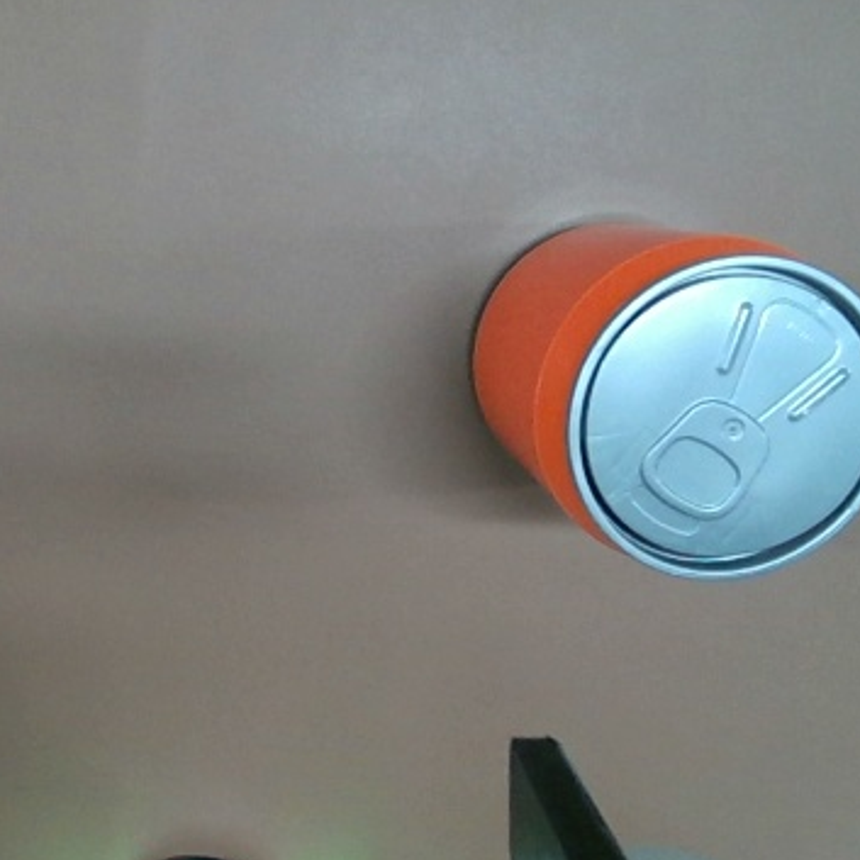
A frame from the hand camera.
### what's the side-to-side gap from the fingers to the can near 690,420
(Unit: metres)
Right by 0.208 metres

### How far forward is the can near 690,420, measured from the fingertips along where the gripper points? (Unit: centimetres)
30.1 centimetres

